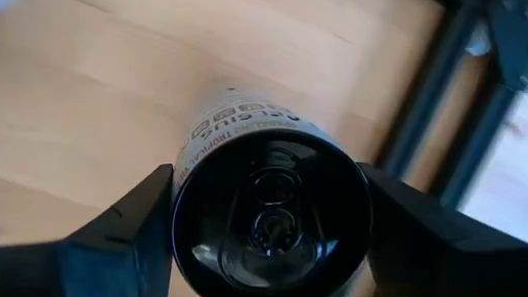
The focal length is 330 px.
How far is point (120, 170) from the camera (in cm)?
25.2
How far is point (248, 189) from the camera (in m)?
0.09
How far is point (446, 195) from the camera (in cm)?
26.2
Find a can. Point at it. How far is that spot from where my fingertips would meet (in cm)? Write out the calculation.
Where the fingertips would meet: pixel (265, 182), depth ≈ 10.9 cm
Can: pixel (272, 208), depth ≈ 8.9 cm
Forward = object depth - fingertip depth = 8.9 - 10.9 = -2.0 cm
Right of the fingertips ≈ 0.0 cm
Down from the fingertips ≈ 0.3 cm
Distance = √(forward² + right² + down²) = √((-2.0)² + 0.0² + 0.3²) = 2.0 cm
